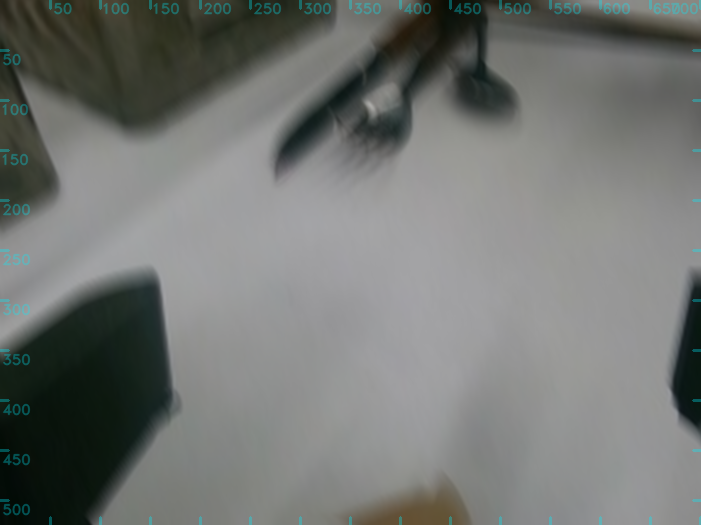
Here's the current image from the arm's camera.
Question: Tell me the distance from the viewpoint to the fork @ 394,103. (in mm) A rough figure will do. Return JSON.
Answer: {"estimate_mm": 245}

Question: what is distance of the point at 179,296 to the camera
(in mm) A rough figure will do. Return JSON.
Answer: {"estimate_mm": 171}

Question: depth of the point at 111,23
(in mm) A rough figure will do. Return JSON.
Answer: {"estimate_mm": 193}

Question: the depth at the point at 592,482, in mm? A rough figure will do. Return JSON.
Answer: {"estimate_mm": 140}

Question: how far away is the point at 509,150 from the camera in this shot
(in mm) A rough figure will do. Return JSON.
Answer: {"estimate_mm": 234}

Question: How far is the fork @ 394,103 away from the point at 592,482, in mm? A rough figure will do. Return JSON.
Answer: {"estimate_mm": 175}

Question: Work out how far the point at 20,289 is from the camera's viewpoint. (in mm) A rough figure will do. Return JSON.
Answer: {"estimate_mm": 168}

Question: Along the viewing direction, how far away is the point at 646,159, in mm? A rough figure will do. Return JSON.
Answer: {"estimate_mm": 237}

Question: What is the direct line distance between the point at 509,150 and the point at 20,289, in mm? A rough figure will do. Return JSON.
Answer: {"estimate_mm": 195}

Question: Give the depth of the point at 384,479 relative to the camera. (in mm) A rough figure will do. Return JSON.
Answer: {"estimate_mm": 137}

